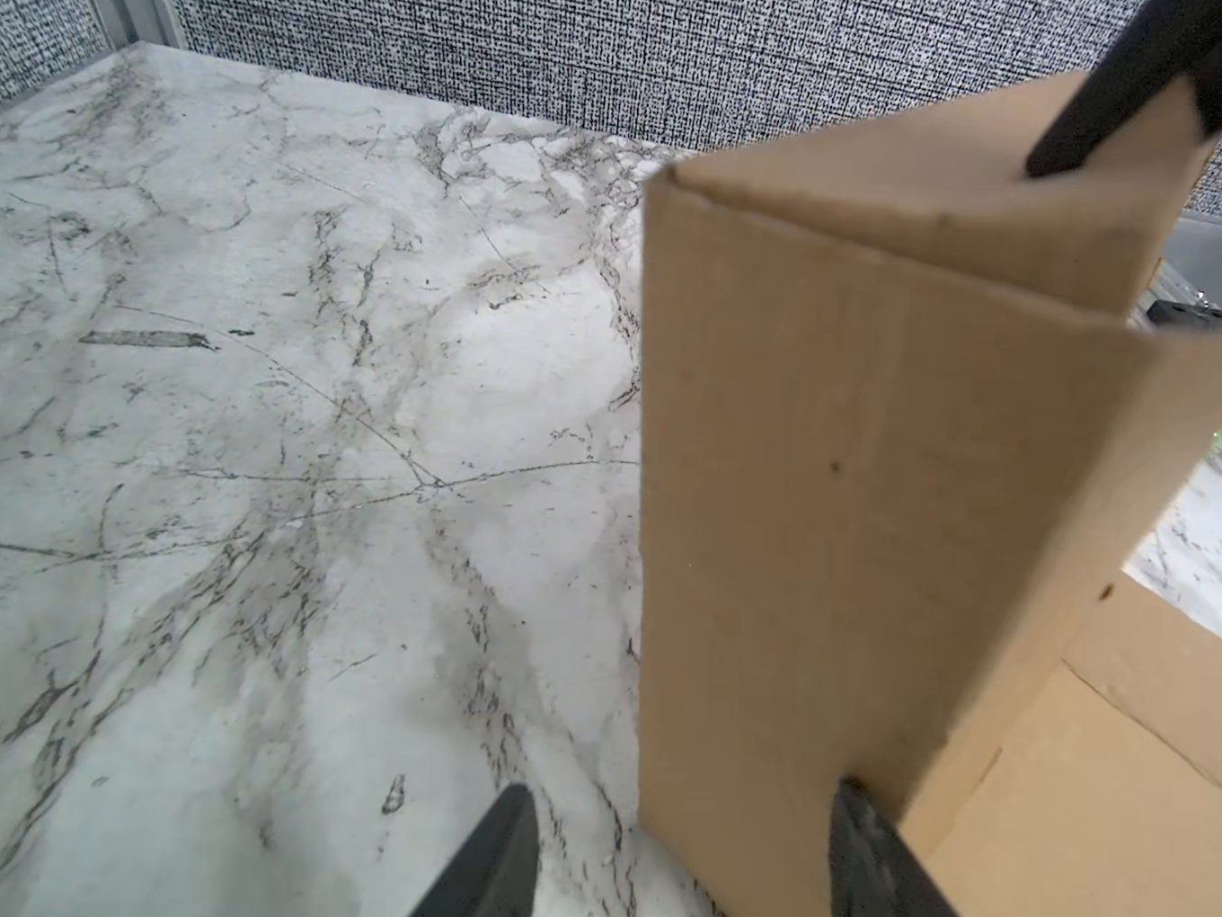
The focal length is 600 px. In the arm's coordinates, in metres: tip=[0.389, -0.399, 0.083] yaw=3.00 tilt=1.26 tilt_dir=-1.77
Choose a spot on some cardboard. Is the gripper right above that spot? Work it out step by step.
Cardboard: at (921, 432)
Going straight down, the gripper lands at: (625, 912)
Gap right in the image: about 0.015 m
Gap up in the image: about 0.015 m
Image right, in the arm's axes = (cos(yaw), sin(yaw)) = (cos(3.00), sin(3.00)) = (-0.990, 0.141)
Image up, in the arm's axes = (-sin(yaw), cos(yaw)) = (-0.141, -0.990)
Move = gap right * image right + gap up * image up = 0.015 * (-0.990, 0.141) + 0.015 * (-0.141, -0.990) = (-0.017, -0.013) m
Goal = tip + move = (0.389, -0.399) + (-0.017, -0.013) = (0.372, -0.412) m
Length of the move = sqrt((-0.017)^2 + (-0.013)^2) = 0.021 m
Lined up (within 0.02 m)? 0.021 >= 0.02, so no
